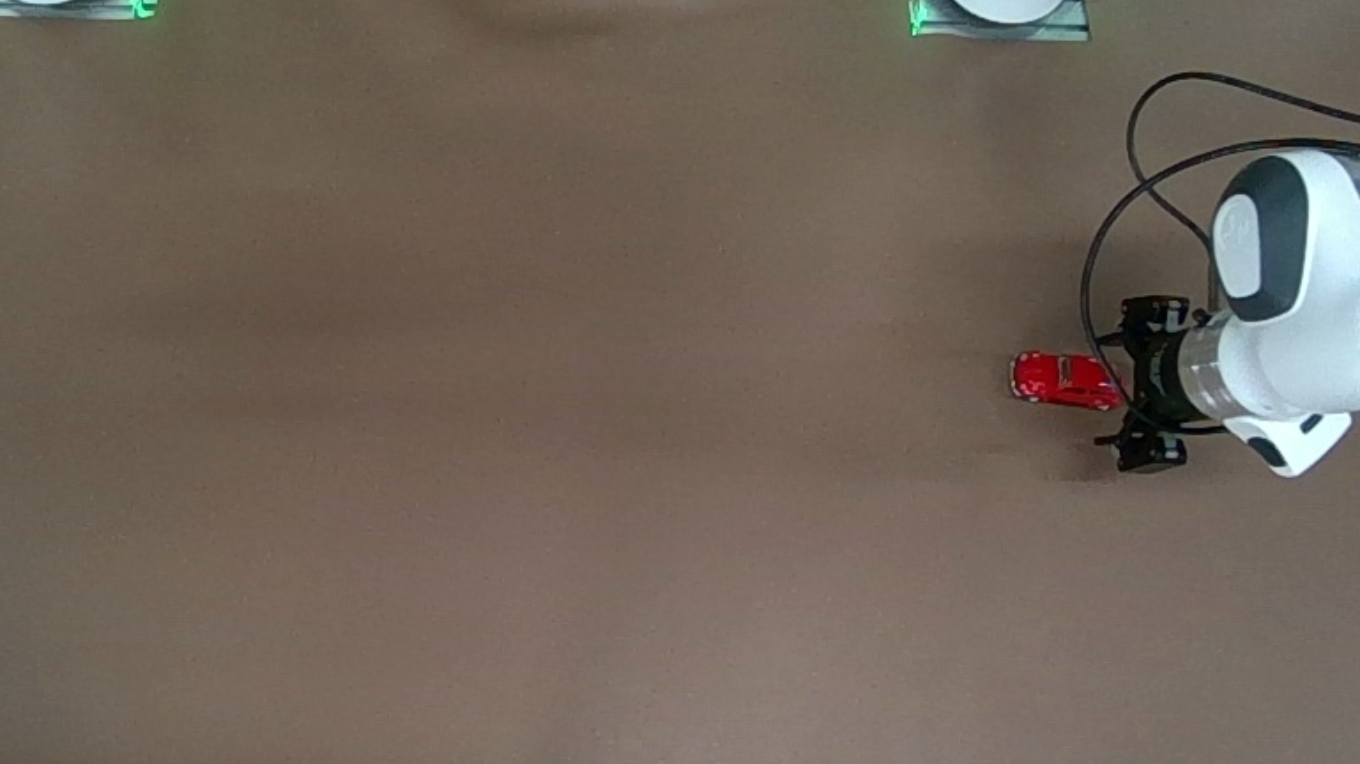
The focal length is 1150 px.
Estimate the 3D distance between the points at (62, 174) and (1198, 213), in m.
1.163
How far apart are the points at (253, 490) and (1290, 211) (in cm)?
84.1
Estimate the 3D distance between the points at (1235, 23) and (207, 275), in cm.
112.3
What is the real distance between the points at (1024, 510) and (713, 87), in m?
0.529
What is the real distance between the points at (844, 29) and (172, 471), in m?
0.837
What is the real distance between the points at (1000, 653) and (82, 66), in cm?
109.1
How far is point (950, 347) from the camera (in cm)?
112.7
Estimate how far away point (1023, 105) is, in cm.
121.0
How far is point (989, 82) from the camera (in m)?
1.221
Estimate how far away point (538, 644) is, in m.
1.040
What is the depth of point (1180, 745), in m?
1.011
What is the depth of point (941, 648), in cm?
103.6
